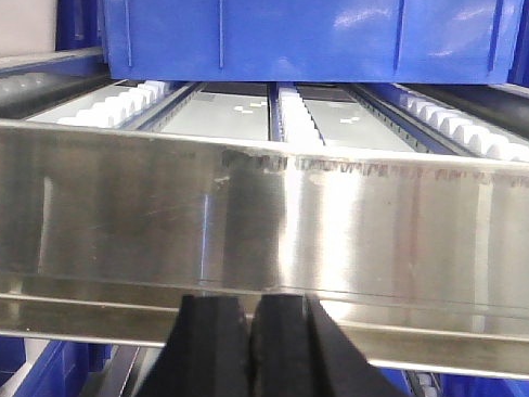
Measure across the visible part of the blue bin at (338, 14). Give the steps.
Real size ~ 43.1 cm
Endpoints: (103, 14), (521, 14)
Apparent size = 521 - 103 = 418 px
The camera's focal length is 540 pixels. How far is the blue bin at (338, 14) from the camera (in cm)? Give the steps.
Distance = focal length * real size / apparent size = 540 * 43.1 / 418 = 55.7 cm
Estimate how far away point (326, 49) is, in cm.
56.4
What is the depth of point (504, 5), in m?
0.53
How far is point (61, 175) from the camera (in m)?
0.22
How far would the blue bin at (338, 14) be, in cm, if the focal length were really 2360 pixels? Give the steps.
Distance = focal length * real size / apparent size = 2360 * 43.1 / 418 = 243.3 cm
